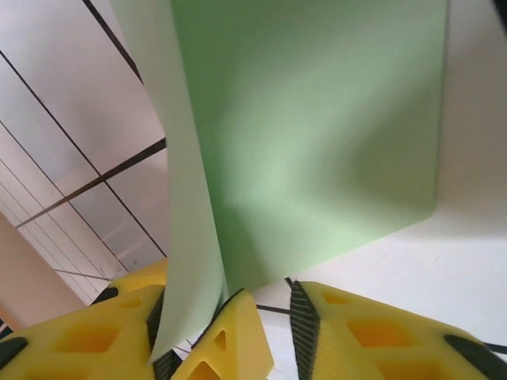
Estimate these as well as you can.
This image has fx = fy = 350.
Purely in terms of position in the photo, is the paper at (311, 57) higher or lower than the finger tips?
higher

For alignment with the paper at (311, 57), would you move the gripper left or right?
right

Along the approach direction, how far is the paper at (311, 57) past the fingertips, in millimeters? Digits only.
16

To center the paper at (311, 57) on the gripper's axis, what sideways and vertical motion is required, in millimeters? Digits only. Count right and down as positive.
(18, -60)

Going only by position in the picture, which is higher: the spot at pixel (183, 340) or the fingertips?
the fingertips

